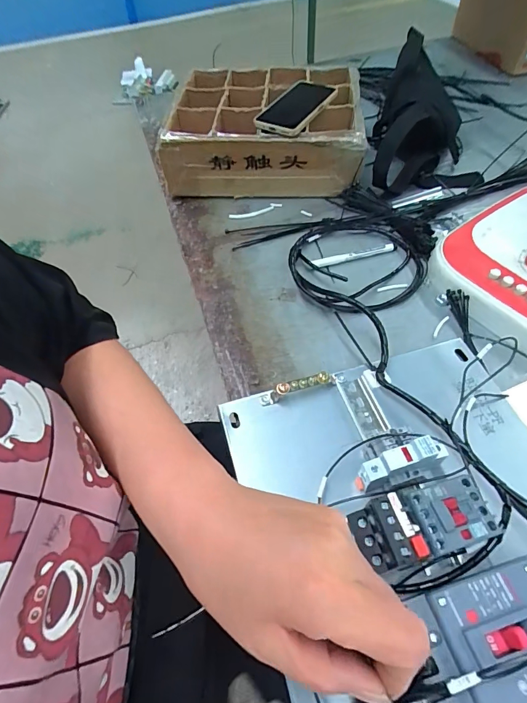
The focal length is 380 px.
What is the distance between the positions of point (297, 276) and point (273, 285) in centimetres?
4.4

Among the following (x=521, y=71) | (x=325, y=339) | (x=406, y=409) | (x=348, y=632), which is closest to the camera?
(x=348, y=632)

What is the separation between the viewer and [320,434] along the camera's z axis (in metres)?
0.415

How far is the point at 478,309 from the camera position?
0.486 m

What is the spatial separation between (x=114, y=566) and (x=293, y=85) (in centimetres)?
76.9

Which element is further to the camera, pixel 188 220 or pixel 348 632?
pixel 188 220

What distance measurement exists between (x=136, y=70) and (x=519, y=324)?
8.104 feet

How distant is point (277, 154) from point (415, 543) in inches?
22.16

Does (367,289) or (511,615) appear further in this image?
(367,289)

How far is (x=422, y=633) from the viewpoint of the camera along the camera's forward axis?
0.532 ft

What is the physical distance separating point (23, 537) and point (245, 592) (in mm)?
102

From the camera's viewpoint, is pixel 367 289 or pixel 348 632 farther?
pixel 367 289

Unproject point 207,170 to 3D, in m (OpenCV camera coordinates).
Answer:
(-0.092, -0.299, 0.627)

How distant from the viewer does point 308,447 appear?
1.348 ft

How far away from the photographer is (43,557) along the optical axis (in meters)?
0.176

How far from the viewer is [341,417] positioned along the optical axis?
420 millimetres

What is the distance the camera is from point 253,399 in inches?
17.19

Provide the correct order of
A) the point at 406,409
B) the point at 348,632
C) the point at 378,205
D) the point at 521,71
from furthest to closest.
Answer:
the point at 521,71, the point at 378,205, the point at 406,409, the point at 348,632

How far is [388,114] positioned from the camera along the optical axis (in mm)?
727

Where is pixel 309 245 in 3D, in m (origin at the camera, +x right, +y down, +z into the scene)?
(0.073, -0.165, 0.595)

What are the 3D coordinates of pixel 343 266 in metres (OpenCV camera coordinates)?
(0.120, -0.127, 0.567)

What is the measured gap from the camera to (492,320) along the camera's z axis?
0.475 meters
